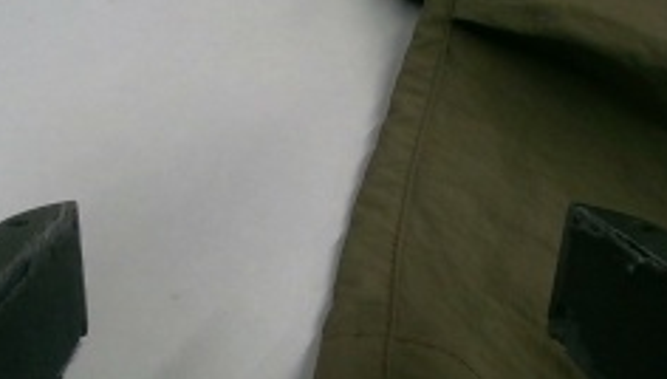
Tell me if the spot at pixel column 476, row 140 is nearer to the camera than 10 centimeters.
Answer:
no
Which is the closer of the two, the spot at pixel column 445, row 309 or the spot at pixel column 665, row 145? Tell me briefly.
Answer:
The spot at pixel column 445, row 309, I think.
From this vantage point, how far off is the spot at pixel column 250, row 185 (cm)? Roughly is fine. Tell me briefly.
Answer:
Looks like 16 centimeters.
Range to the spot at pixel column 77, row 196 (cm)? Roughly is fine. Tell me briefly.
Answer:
It's 14 centimeters away.
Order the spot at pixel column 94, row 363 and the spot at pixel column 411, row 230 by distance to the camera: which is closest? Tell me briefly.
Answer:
I'd say the spot at pixel column 94, row 363.
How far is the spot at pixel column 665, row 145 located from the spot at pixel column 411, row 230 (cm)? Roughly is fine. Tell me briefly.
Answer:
Roughly 9 centimeters in a straight line.
